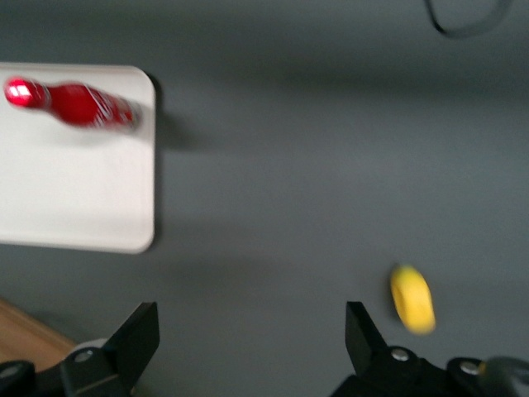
Input: Estimate, in the real 3D scene, the distance from the yellow lemon at [412, 298] to the tray at [74, 198].
Output: 0.501 metres
Input: Give your best guess for how wide the yellow lemon is.
Output: 0.049 metres
Input: Is the yellow lemon nearer to the camera than the tray, or the other way round?
Output: the yellow lemon
Input: Quick question, how long is the yellow lemon?
Output: 0.091 metres
